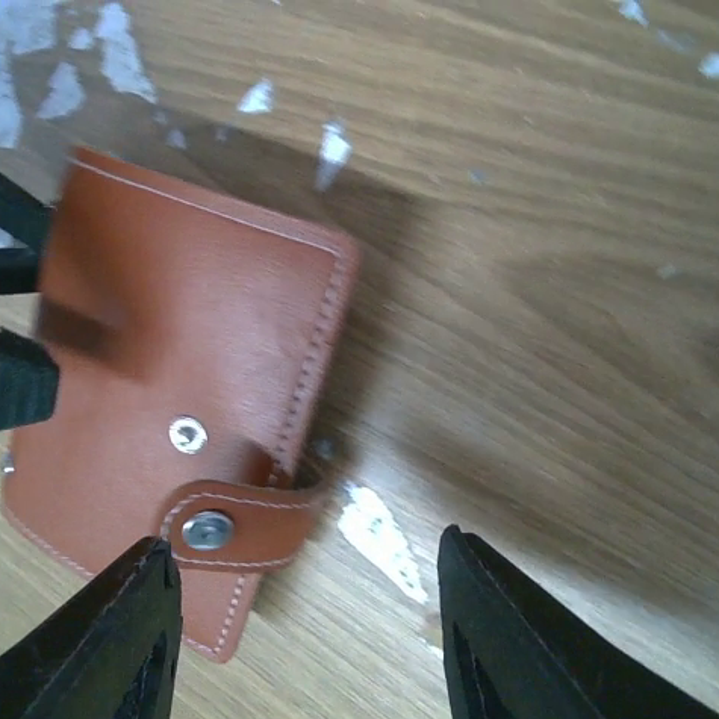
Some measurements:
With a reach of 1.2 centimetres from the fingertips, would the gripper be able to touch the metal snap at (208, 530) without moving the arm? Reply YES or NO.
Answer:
NO.
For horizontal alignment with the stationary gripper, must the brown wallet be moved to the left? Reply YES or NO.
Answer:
NO.
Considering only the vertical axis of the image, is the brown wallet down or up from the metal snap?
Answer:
Up.
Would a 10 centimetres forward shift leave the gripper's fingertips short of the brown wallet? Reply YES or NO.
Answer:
NO.
